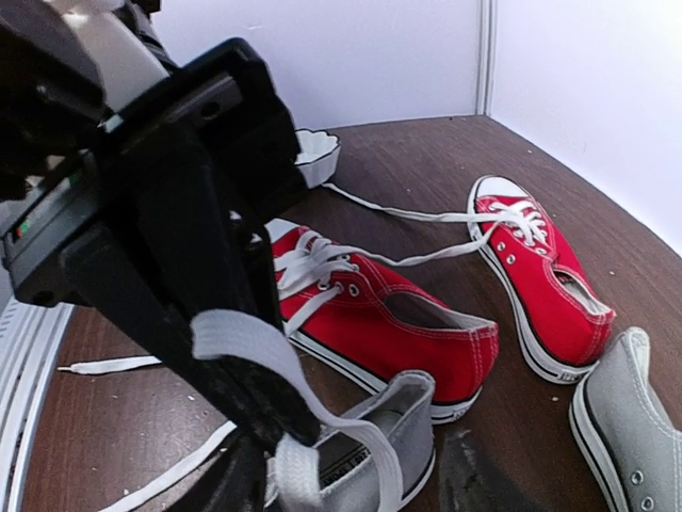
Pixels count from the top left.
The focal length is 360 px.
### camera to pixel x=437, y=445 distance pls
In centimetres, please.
7.9 centimetres

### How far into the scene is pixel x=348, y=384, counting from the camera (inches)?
9.7 inches

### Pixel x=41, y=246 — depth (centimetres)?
7.2 centimetres

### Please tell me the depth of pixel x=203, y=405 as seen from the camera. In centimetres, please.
23.4 centimetres

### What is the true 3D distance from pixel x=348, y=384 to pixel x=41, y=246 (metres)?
0.215 metres

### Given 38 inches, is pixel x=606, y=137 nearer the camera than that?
Yes

